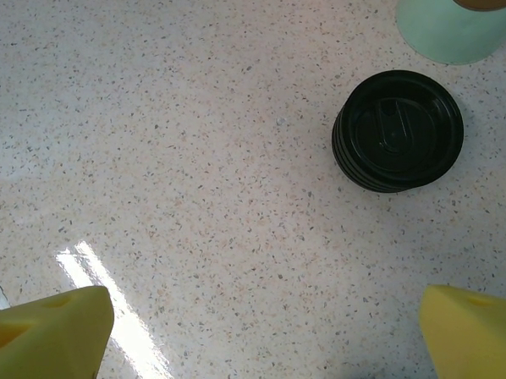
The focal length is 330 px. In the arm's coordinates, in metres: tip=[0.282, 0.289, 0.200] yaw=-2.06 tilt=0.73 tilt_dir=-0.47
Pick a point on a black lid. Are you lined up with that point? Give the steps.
Black lid: pixel (400, 127)
Spot straight below the gripper: (269, 281)
Error right in the picture: about 0.105 m
Error up in the picture: about 0.116 m
Picture right, in the arm's axes = (cos(yaw), sin(yaw)) = (cos(-2.06), sin(-2.06)) = (-0.470, -0.883)
Picture up, in the arm's axes = (-sin(yaw), cos(yaw)) = (0.883, -0.470)
Move = error right * picture right + error up * picture up = 0.105 * (-0.470, -0.883) + 0.116 * (0.883, -0.470) = (0.053, -0.147) m
New position = tip + move = (0.282, 0.289) + (0.053, -0.147) = (0.335, 0.142) m
Length of the move = sqrt(0.053^2 + (-0.147)^2) = 0.156 m
Lined up (within 0.02 m)? 0.156 >= 0.02, so no
